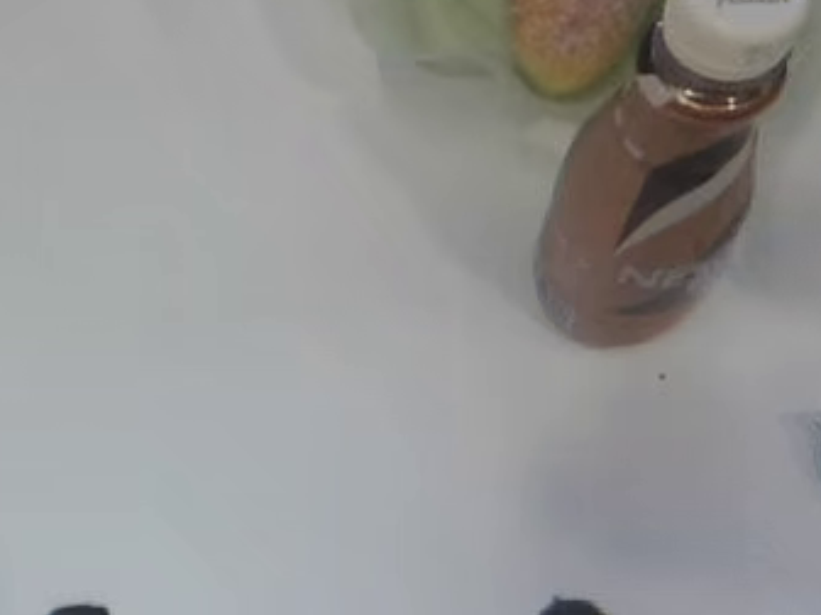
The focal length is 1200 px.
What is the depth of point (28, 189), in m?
0.462
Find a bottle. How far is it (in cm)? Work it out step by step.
Position in the image: (651, 198)
Edges: (604, 106), (753, 180)
Size in the image = √((753 − 604)² + (180 − 106)²) = 166 px
True size ≈ 4.7 cm
Depth = focal length × true size ÷ size in the image = 1200 × 4.7 ÷ 166 = 34.0 cm
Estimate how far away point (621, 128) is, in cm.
33.2
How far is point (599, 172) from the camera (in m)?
0.347
